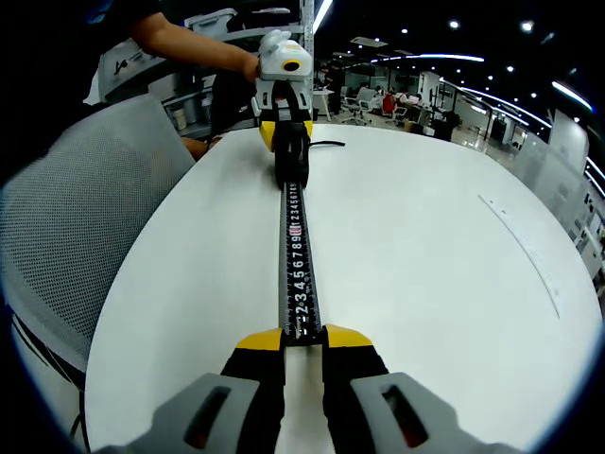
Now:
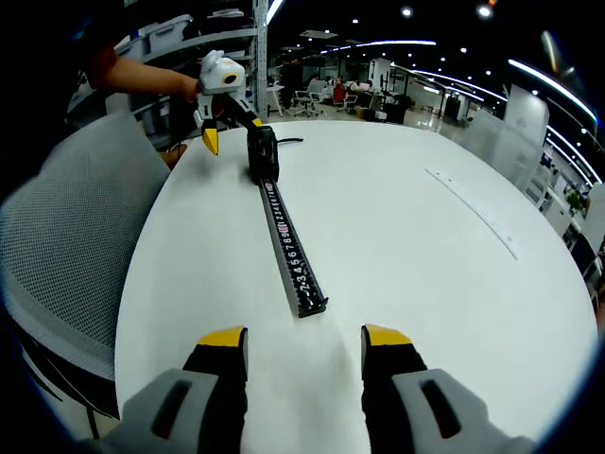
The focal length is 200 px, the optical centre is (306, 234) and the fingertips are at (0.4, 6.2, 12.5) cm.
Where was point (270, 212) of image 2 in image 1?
[285, 211]
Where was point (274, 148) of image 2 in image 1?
[304, 146]
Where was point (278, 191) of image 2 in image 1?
[301, 192]
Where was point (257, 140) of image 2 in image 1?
[284, 134]
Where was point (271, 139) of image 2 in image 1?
[301, 135]
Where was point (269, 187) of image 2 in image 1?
[293, 188]
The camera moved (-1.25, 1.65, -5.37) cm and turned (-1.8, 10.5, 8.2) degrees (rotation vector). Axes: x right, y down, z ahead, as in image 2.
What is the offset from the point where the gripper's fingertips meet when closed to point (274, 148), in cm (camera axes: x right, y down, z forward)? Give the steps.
Same point in image 1: (304, 146)
Lens distortion: too large to triangulate
Estimated depth ≈ 28.6 cm
Right of the camera ≈ -4.9 cm
Down from the camera ≈ -13.1 cm
Offset = (right, down, depth) - fingertips = (-4.9, -13.1, 28.6) - (0.4, 6.2, 12.5) = (-5.3, -19.3, 16.1) cm
Would closing now pinch that exact spot? no
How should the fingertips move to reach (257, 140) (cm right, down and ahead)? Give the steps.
Same point in image 1: (284, 134)
Lens distortion: too large to triangulate
Estimated depth ≈ 27.3 cm
Right of the camera ≈ -7.4 cm
Down from the camera ≈ -14.2 cm
Offset = (right, down, depth) - fingertips = (-7.4, -14.2, 27.3) - (0.4, 6.2, 12.5) = (-7.8, -20.4, 14.8) cm
Would closing now pinch that exact spot? no
